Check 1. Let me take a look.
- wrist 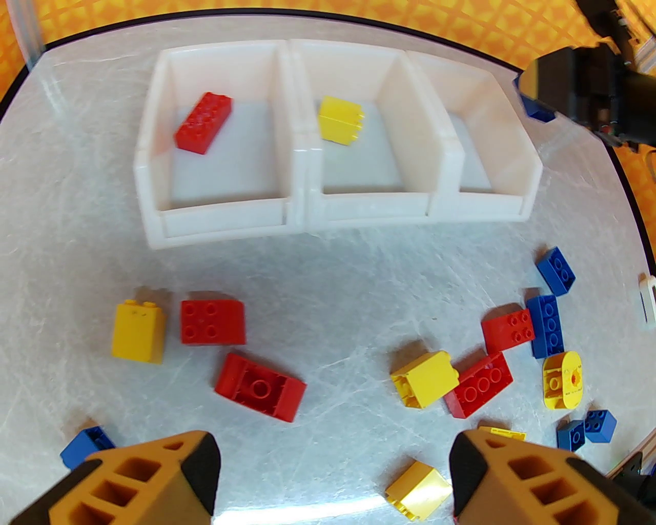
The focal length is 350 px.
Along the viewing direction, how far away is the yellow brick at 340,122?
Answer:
29.7 centimetres
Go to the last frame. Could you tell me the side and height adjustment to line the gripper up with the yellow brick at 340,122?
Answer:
right: 2.9 centimetres; up: 7.3 centimetres
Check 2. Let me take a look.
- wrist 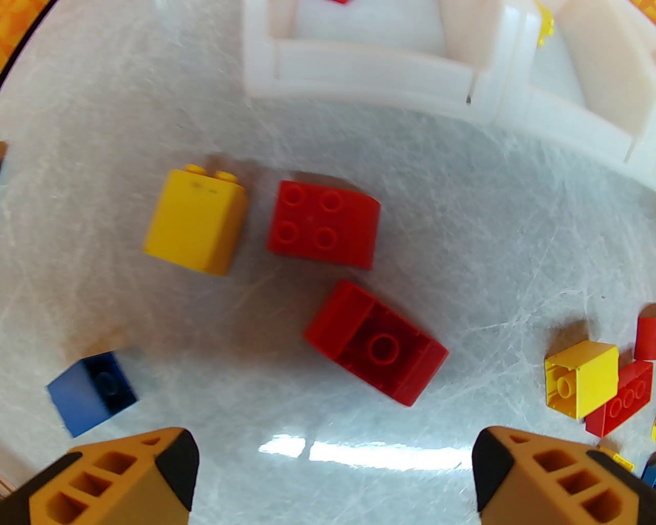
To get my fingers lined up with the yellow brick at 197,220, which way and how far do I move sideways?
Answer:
left: 4.5 centimetres
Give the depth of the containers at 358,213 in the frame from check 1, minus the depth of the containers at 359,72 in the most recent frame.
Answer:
13.3 centimetres
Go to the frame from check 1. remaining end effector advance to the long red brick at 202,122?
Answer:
25.4 centimetres
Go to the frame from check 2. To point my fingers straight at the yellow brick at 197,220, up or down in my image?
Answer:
up
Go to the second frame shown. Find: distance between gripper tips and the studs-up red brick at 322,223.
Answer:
8.7 centimetres
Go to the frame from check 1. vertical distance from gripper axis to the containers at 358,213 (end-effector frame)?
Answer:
up: 0.5 centimetres
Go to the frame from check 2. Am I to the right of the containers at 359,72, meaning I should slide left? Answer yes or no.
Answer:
no
